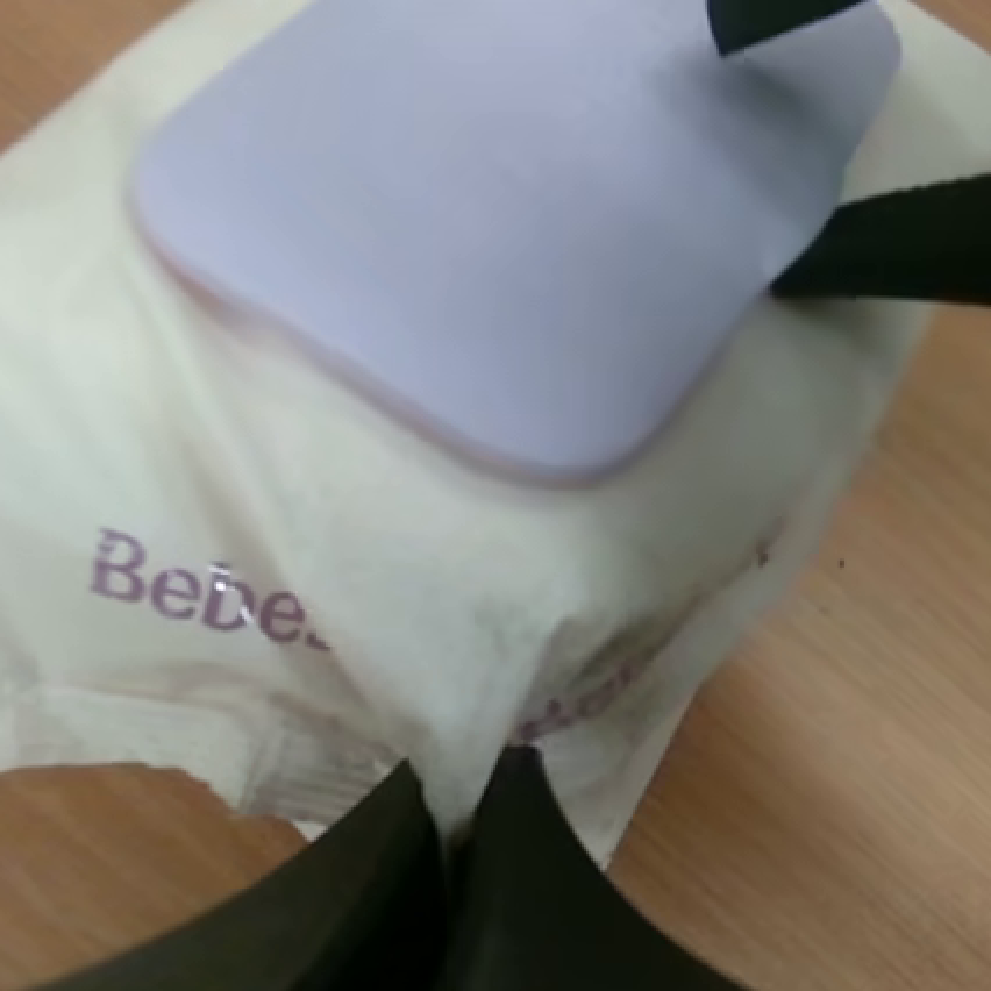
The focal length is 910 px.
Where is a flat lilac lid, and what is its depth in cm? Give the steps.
Pixel: (515, 205)
Edges: (150, 237), (813, 237)
Span in the image = 813 - 150 = 663 px
True span: about 8.3 cm
Distance = focal length * true span / span in the image = 910 * 8.3 / 663 = 11.4 cm
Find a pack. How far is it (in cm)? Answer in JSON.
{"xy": [166, 557], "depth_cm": 10.0}
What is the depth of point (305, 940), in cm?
6.9
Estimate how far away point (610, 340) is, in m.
0.10
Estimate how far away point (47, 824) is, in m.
0.13
